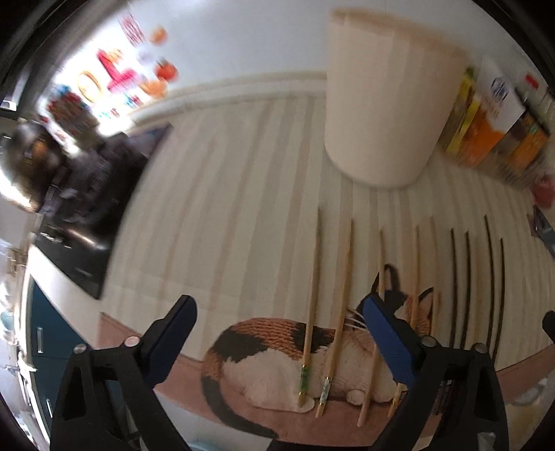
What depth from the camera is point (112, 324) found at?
0.743 ft

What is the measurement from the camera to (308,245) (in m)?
0.233

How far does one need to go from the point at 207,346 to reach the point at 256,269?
0.106 metres

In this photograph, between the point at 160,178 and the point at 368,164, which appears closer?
the point at 368,164

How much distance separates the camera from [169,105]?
0.380m

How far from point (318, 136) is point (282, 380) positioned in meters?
0.325

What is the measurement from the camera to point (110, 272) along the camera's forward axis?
260mm

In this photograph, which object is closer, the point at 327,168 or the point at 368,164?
the point at 368,164

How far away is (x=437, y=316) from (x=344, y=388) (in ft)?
0.426

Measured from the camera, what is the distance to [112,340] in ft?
0.706

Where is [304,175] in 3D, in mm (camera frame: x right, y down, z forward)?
(32, -81, 269)

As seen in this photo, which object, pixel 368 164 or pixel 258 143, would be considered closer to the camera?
pixel 368 164

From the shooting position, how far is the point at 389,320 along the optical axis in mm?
83

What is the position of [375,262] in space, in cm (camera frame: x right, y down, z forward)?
(10.5, 2.9, 21.4)

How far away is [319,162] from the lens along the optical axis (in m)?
0.274

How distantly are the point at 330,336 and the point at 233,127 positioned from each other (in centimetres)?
34.9

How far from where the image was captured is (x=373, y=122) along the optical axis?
0.161 m
